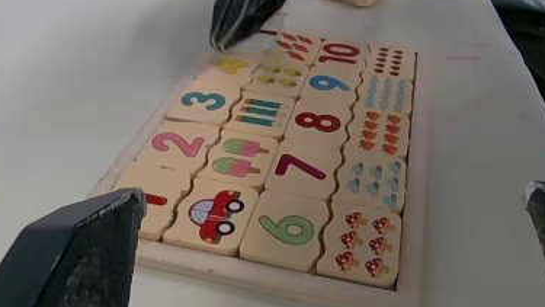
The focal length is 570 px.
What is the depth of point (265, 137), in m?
0.259
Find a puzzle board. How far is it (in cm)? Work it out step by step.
Pixel: (278, 168)
Edge pixels: (141, 129), (424, 189)
Apparent size = √((424 − 141)² + (189 − 129)²) = 289 px
True size ≈ 12.8 cm
Distance = focal length × true size ÷ apparent size = 570 × 12.8 ÷ 289 = 25.2 cm
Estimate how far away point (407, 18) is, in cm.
38.6
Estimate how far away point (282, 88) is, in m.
0.296
